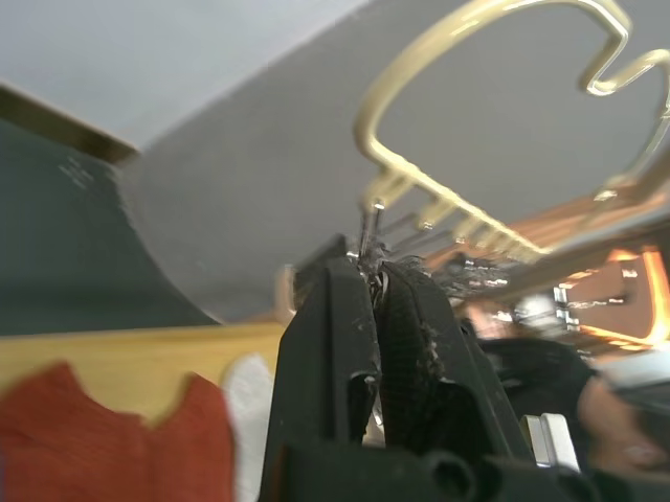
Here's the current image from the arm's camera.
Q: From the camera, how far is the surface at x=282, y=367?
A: 6.8 cm
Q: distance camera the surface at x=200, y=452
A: 32.9 cm
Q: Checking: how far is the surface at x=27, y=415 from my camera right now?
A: 24.2 cm
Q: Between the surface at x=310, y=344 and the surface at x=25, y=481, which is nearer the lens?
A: the surface at x=310, y=344
